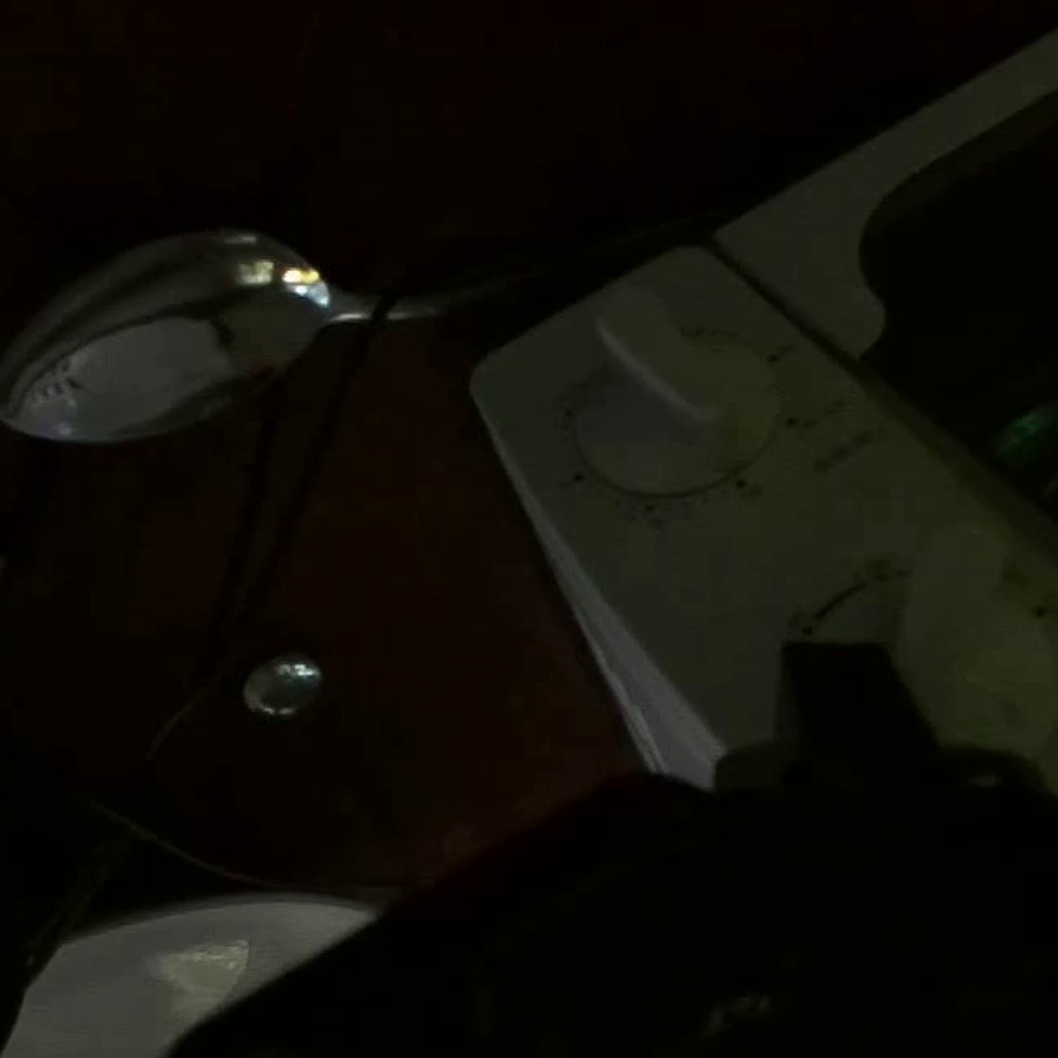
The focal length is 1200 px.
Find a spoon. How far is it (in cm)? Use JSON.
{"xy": [161, 338], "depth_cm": 21.2}
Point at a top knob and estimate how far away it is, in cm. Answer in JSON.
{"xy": [1001, 674], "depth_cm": 18.1}
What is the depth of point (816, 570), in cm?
20.2
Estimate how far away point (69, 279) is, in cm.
22.0
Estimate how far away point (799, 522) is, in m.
0.209
